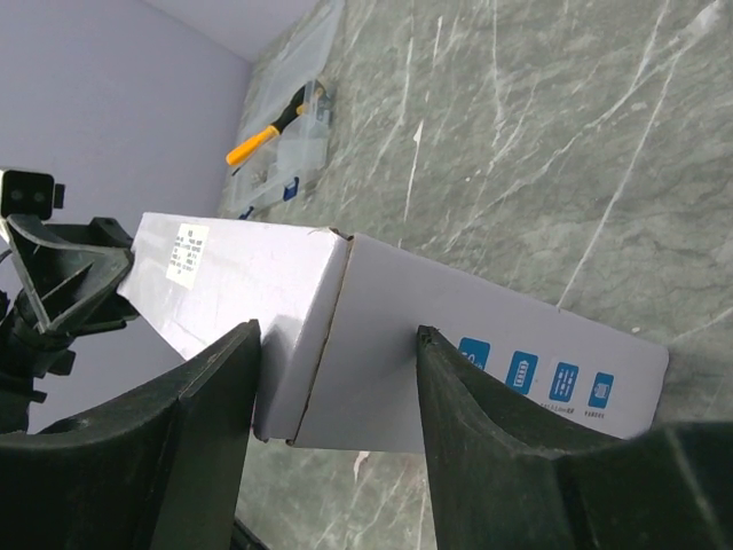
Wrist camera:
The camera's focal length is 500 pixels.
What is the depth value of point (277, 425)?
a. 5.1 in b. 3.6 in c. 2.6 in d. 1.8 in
a.
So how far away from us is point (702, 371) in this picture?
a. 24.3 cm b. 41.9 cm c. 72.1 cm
a.
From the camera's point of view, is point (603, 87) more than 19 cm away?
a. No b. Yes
b.
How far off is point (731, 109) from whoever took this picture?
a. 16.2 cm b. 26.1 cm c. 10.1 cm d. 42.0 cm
b.
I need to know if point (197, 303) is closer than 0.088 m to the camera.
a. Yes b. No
b.
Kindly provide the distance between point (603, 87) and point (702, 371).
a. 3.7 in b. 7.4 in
b.
